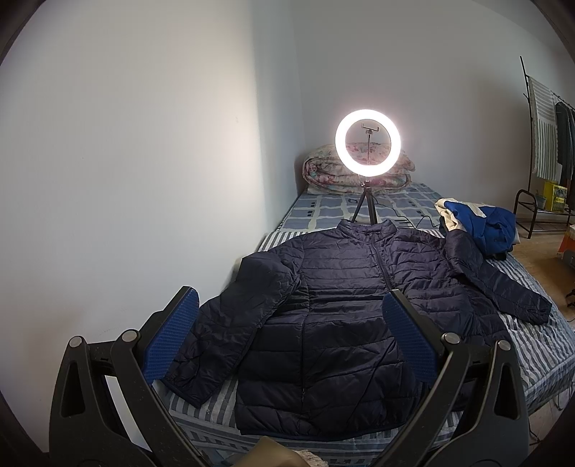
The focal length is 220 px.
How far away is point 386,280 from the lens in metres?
0.53

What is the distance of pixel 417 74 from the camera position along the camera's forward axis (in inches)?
48.32

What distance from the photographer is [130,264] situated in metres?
0.28

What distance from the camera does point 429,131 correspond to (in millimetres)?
1406

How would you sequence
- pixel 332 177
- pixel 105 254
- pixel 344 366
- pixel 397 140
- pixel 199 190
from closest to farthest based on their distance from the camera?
pixel 105 254 → pixel 344 366 → pixel 199 190 → pixel 397 140 → pixel 332 177

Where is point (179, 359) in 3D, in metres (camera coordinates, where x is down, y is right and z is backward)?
(0.254, -0.209, -0.337)

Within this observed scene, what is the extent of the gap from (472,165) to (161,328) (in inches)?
87.35

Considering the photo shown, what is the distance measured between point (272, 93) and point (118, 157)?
0.86 m

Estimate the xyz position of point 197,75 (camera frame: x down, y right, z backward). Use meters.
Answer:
(-0.349, -0.209, -0.391)

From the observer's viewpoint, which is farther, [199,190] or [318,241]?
[318,241]

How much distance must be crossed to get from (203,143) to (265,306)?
1.291 feet

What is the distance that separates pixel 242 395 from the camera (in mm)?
280

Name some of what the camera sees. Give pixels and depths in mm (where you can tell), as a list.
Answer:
- navy puffer jacket (345, 316): 389 mm
- sheet (323, 208): 1199 mm
- bed (539, 345)

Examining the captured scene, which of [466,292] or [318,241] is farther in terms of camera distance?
[318,241]

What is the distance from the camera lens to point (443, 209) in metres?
0.72

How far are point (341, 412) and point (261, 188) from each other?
0.76 meters

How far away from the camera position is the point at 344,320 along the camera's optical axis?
36.8 centimetres

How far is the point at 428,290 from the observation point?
0.43m
